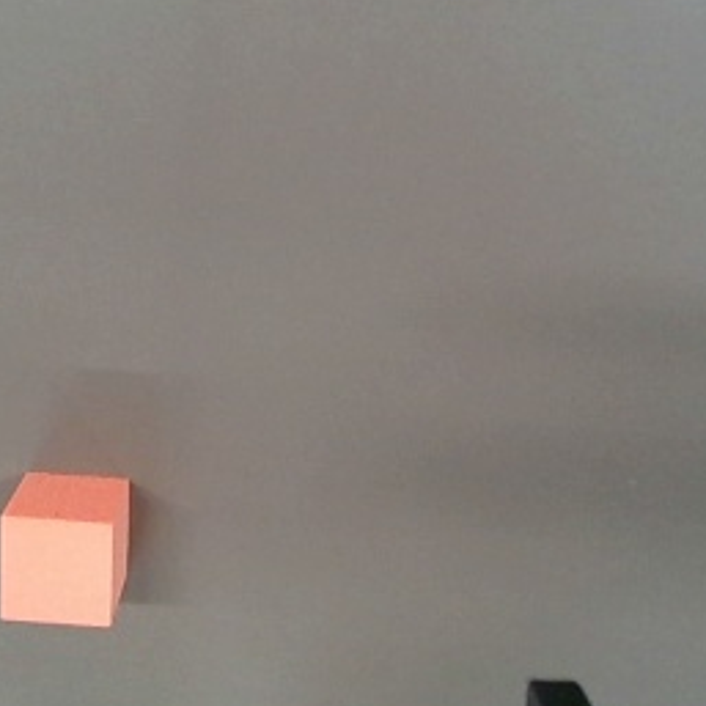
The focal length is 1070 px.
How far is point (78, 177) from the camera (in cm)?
56.8
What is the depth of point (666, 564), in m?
0.635
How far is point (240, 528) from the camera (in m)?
0.627
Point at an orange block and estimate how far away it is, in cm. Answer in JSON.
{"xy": [61, 526], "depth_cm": 56.3}
